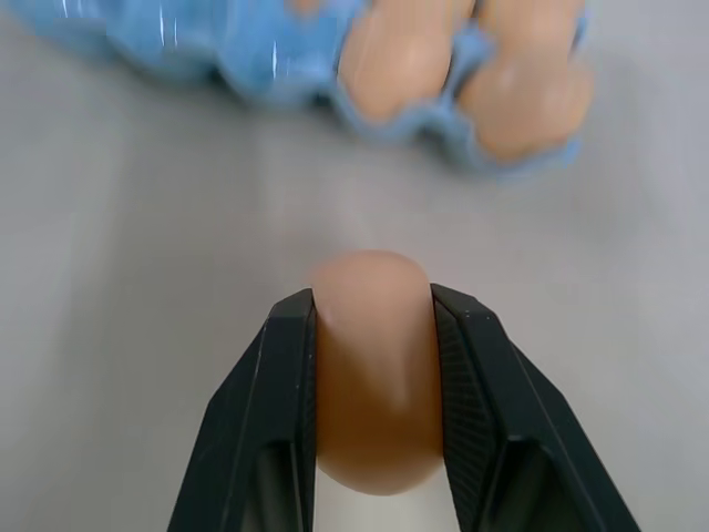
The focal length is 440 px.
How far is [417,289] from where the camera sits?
87mm

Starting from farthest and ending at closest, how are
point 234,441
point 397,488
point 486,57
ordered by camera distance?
point 486,57 > point 397,488 > point 234,441

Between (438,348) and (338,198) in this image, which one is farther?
(338,198)

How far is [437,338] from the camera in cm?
8.3

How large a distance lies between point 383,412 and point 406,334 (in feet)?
0.048

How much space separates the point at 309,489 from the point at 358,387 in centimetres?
1.9

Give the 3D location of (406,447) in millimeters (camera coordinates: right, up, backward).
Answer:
(10, -32, -76)

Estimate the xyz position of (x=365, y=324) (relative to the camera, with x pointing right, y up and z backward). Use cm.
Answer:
(0.3, -1.1, -8.0)

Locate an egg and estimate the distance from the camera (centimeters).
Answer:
(372, 365), 7.8 centimeters

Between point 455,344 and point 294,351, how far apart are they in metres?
0.027

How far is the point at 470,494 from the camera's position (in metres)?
0.065

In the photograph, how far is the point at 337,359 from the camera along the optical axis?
79 mm

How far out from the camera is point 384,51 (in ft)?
0.468

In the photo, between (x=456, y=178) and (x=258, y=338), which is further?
(x=456, y=178)

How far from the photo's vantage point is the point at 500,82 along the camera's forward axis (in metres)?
0.148

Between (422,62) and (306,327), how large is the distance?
0.363 ft

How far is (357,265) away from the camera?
0.089 meters

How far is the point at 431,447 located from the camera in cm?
7.6
